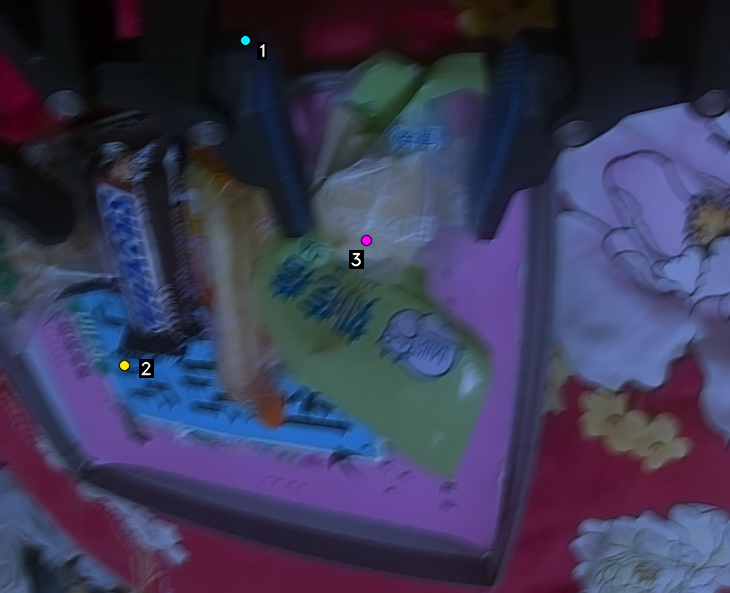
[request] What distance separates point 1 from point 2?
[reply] 224 mm
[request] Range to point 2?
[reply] 244 mm
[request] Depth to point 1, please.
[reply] 68 mm
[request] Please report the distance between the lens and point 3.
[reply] 105 mm
